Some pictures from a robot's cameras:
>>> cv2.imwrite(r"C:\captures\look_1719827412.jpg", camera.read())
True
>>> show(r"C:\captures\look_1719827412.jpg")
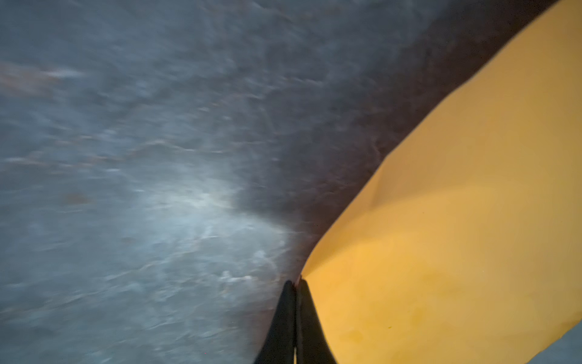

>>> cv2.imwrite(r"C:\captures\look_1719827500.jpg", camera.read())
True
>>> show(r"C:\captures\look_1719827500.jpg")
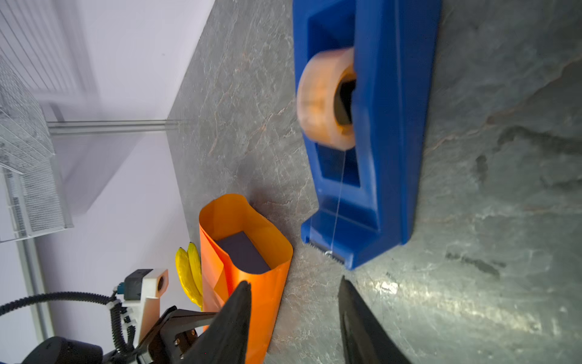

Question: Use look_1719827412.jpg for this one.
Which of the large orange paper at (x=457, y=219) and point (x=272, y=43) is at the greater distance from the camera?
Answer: The large orange paper at (x=457, y=219)

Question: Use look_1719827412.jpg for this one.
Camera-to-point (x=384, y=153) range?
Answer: About 10.5 centimeters

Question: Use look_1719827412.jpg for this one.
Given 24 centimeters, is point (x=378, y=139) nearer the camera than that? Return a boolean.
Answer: True

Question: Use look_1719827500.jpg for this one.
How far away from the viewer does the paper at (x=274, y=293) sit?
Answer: About 27.0 centimeters

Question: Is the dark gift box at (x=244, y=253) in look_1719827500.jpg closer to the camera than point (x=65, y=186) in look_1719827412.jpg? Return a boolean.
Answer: False

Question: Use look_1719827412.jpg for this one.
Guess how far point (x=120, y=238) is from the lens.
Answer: About 10.8 centimeters

